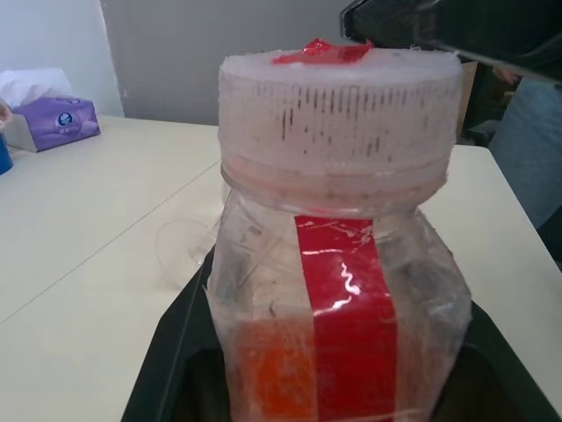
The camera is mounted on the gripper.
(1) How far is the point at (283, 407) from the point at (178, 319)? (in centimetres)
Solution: Approx. 2.4 cm
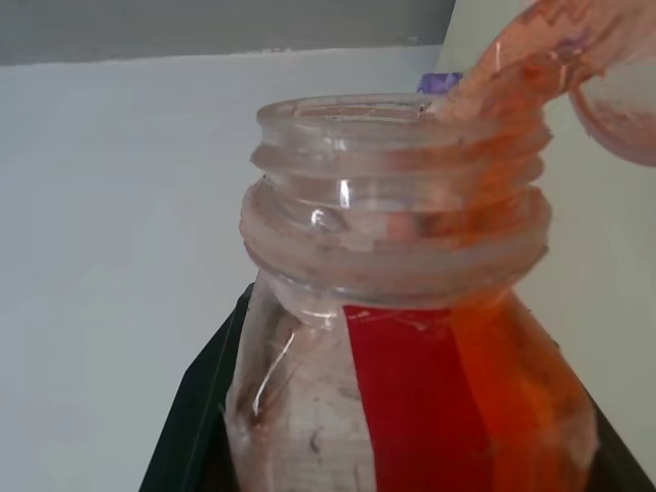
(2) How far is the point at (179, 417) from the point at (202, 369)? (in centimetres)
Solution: Approx. 0.9 cm
